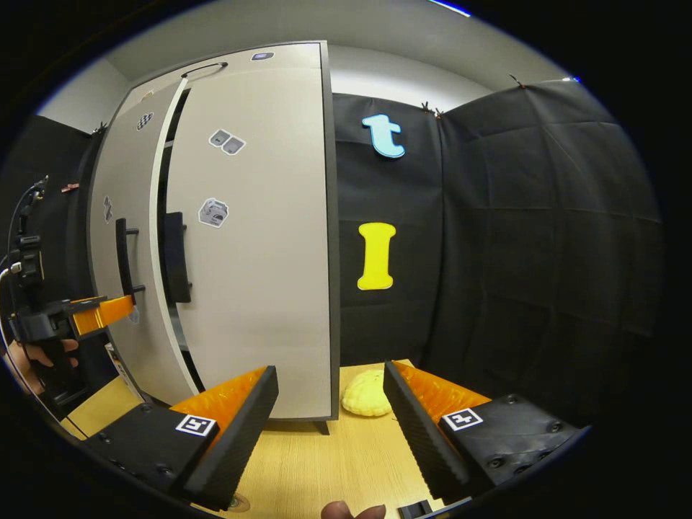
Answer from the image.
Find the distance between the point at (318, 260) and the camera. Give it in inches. 12.7 inches
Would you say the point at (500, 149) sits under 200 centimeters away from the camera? yes
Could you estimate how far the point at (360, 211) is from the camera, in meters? 1.021 meters
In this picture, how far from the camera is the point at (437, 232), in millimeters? 1138 millimeters
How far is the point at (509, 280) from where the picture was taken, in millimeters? 768 millimeters
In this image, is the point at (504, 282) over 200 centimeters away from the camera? no
